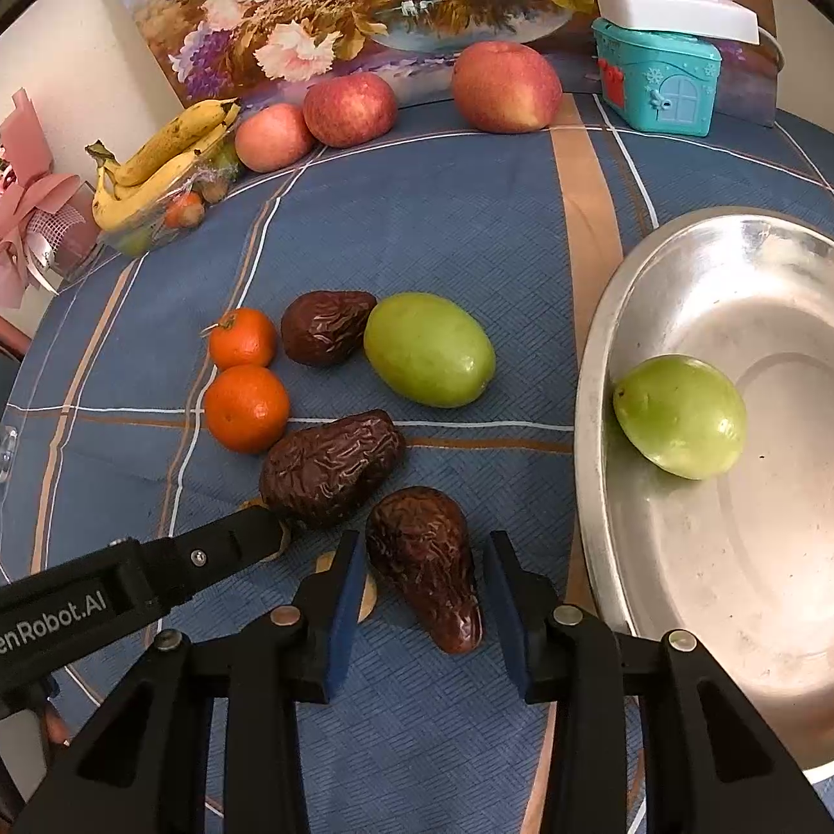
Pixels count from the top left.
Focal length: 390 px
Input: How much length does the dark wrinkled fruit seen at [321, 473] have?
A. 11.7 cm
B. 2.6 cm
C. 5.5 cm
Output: C. 5.5 cm
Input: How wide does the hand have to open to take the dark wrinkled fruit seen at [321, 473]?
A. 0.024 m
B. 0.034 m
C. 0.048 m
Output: B. 0.034 m
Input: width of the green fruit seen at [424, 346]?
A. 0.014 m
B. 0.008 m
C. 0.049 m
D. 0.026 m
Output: C. 0.049 m
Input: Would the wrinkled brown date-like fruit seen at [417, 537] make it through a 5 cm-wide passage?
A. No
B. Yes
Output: B. Yes
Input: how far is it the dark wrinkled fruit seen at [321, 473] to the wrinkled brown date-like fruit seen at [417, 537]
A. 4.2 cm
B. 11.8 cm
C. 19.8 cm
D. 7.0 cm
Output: A. 4.2 cm
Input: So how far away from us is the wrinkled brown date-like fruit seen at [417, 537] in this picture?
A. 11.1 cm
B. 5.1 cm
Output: A. 11.1 cm
